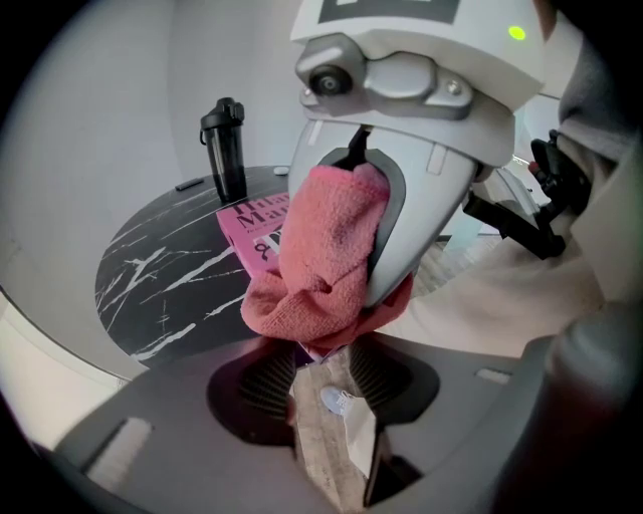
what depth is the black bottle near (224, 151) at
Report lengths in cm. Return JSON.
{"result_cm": 23.7}
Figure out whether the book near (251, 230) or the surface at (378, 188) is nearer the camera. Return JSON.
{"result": "surface at (378, 188)"}
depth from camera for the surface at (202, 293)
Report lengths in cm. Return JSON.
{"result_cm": 13.5}
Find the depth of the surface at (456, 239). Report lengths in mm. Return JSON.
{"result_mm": 1387}
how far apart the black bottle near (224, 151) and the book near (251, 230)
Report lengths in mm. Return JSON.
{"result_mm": 222}
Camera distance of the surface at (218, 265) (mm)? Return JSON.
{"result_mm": 165}
